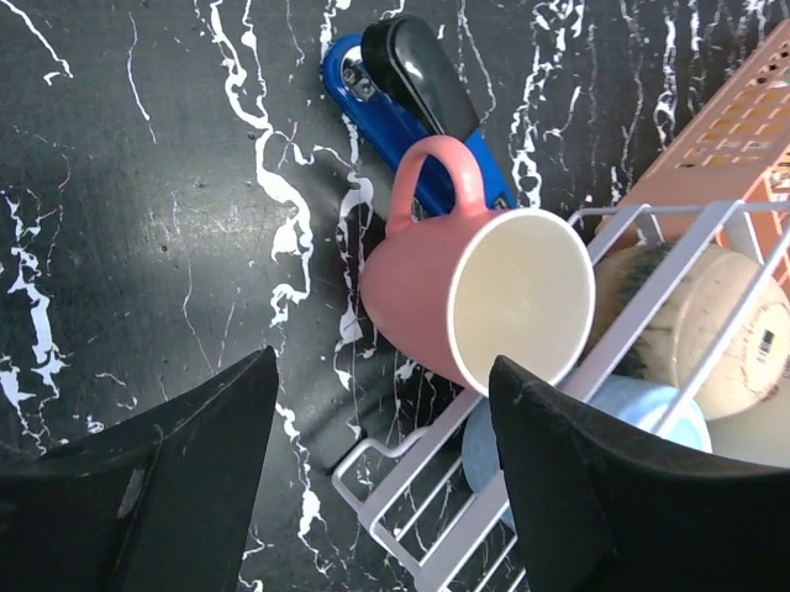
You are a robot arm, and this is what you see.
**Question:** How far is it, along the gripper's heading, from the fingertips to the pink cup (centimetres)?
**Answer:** Approx. 7.2 centimetres.

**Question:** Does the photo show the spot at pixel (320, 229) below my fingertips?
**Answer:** No.

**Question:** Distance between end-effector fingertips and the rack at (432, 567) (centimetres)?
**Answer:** Approx. 10.4 centimetres.

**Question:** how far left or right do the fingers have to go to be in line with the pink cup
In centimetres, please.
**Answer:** 5.6 centimetres to the right.

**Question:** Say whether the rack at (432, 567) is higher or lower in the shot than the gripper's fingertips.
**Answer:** Lower.

